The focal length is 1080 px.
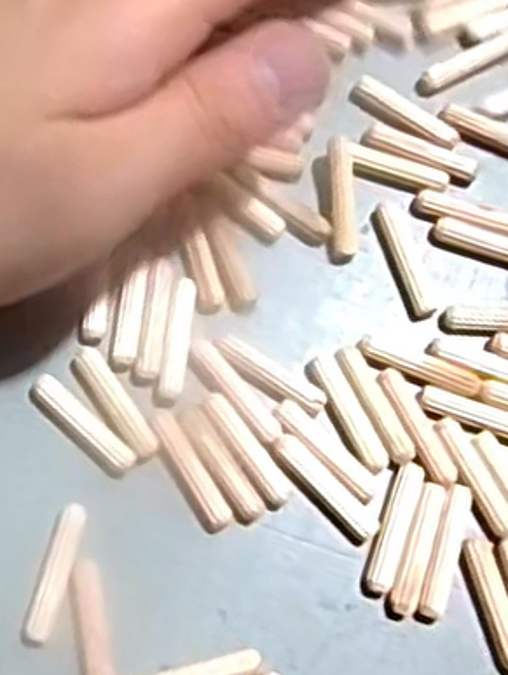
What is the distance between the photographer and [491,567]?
0.812 feet

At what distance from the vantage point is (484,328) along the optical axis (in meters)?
0.262

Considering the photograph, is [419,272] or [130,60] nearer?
[130,60]

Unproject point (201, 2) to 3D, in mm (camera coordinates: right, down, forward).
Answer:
(-11, -69, 218)

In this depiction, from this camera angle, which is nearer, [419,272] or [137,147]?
[137,147]

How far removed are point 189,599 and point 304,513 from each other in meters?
0.032

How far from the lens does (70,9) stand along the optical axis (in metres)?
0.207

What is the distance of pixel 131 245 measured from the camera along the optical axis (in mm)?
256

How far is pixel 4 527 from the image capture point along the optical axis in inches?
9.53

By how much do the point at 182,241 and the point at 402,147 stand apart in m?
0.062

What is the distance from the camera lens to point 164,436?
249 mm

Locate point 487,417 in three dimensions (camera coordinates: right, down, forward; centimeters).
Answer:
(5.4, 1.8, 25.5)

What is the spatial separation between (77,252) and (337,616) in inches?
4.02

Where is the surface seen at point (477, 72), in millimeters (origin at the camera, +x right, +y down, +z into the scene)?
(58, -69, 280)

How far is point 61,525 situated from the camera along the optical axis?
0.240 m

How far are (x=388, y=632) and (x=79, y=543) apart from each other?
0.071m

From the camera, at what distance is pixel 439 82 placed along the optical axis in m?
0.278

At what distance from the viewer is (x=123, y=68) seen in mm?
208

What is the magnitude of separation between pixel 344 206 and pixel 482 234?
0.034 metres

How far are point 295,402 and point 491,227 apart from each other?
2.61 inches
